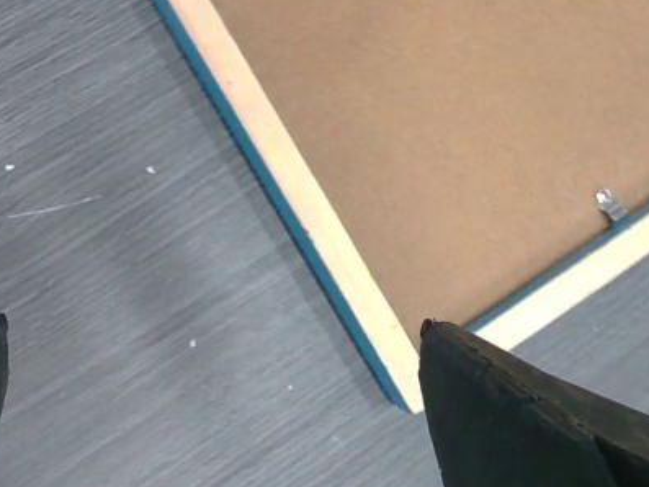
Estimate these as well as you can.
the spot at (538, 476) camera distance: 0.098 m
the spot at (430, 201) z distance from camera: 0.306 m
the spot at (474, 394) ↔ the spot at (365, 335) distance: 0.169 m
